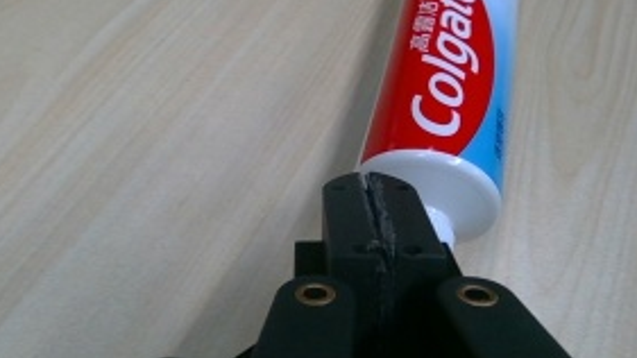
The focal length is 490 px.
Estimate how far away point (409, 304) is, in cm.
7.8
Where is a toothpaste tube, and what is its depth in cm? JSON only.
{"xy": [440, 118], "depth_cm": 11.2}
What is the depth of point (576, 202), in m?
0.160
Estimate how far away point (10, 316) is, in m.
0.117
